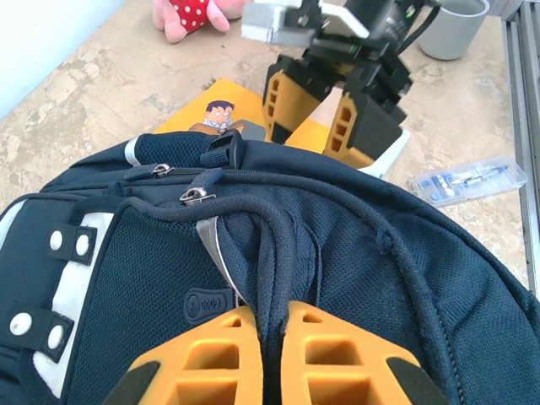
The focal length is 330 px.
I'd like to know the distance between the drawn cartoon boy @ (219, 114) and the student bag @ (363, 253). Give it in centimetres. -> 38 centimetres
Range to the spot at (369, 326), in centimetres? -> 10 centimetres
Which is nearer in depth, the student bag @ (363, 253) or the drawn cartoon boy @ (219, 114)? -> the student bag
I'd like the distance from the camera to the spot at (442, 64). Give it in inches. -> 20 inches
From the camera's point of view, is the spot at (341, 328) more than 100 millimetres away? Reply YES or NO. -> NO
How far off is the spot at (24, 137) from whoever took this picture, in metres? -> 0.46 metres
